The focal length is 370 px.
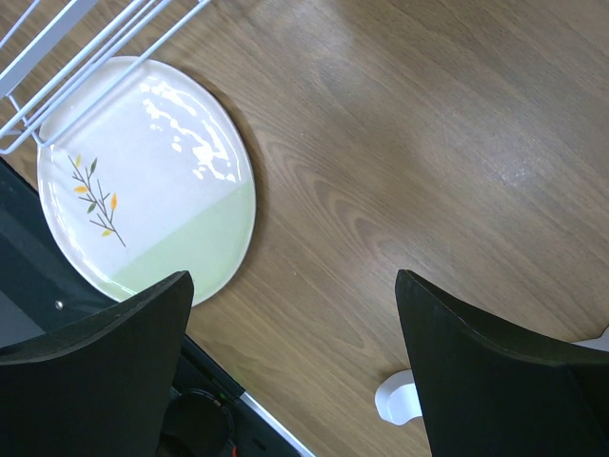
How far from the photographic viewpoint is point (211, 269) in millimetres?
314

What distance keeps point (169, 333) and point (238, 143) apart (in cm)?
18.6

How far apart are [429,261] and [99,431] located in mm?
234

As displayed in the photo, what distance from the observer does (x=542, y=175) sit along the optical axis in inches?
9.48

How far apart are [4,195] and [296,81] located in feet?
1.04

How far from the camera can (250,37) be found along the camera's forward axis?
10.56 inches

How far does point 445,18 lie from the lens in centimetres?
23.4

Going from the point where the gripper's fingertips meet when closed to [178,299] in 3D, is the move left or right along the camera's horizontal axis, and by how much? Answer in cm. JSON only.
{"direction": "left", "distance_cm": 4.0}

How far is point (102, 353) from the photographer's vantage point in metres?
0.09

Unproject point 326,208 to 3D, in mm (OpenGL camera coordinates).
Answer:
(15, 17, -284)

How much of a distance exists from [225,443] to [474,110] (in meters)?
0.36

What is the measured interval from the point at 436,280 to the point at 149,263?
0.24 meters

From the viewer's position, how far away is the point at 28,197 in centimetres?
35.7

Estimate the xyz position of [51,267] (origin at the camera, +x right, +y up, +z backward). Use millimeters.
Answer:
(-255, -36, -369)

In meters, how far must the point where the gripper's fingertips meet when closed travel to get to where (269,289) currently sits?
0.17

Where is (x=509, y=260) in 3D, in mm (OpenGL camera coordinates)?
(141, -21, -259)

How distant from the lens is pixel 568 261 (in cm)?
24.9

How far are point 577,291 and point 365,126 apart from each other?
0.18 meters

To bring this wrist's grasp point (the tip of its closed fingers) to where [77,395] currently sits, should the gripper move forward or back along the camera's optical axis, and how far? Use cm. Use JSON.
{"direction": "back", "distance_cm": 7.2}

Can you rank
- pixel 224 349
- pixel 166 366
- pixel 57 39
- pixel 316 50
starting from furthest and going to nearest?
pixel 224 349 → pixel 316 50 → pixel 57 39 → pixel 166 366

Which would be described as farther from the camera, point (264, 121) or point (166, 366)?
point (264, 121)

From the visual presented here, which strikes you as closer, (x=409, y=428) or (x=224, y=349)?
(x=409, y=428)

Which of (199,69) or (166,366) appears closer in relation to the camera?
(166,366)

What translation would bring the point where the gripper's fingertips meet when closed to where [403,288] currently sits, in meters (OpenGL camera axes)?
(0.042, -0.002, 0.012)

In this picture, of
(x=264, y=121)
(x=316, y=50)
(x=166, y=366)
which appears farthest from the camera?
(x=264, y=121)

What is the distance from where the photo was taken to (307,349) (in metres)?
0.32

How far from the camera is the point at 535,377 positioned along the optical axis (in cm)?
5.8
